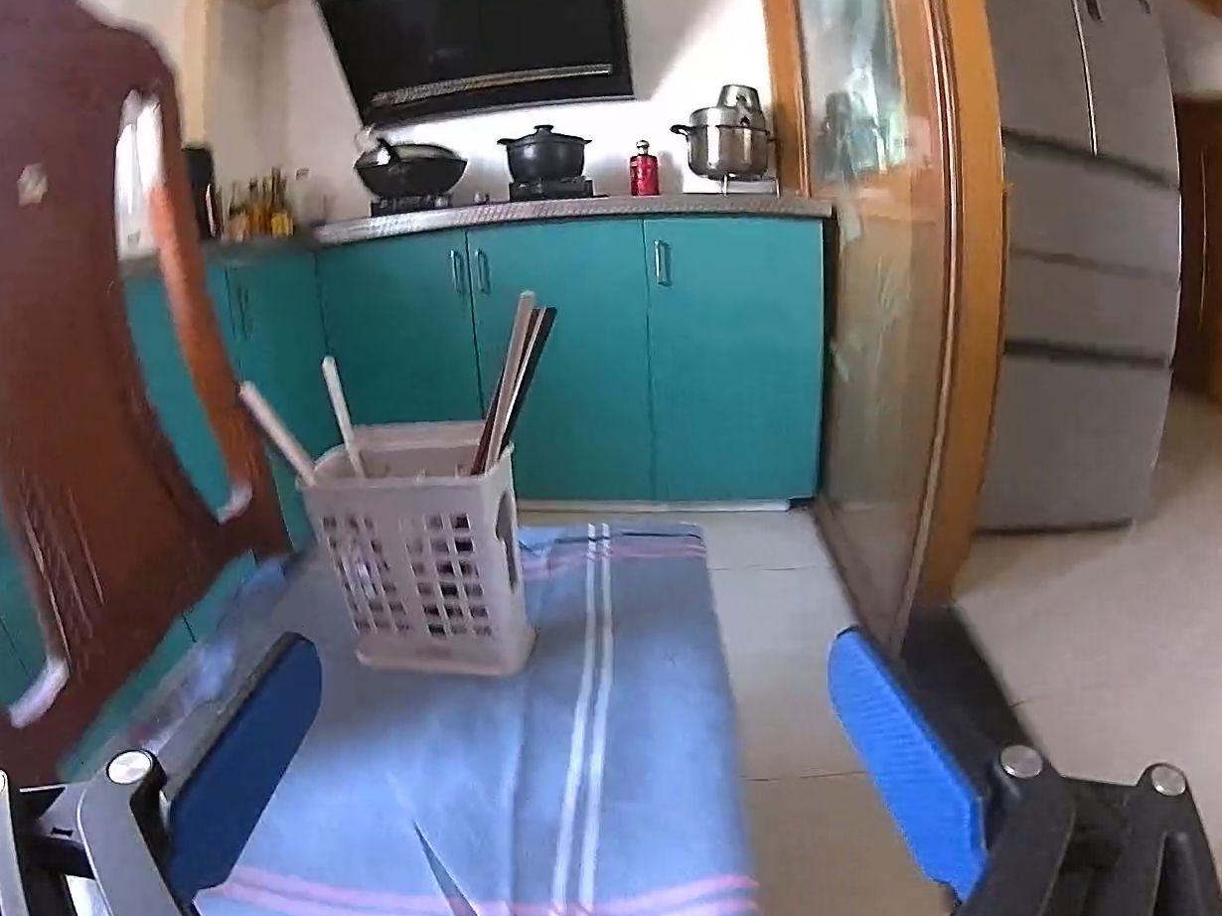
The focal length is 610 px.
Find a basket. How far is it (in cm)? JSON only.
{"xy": [419, 539], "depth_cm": 39.2}
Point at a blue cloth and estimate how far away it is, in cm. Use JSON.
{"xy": [480, 872], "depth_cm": 26.6}
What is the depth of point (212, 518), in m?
0.467
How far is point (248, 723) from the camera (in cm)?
7.7
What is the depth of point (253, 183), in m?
1.743
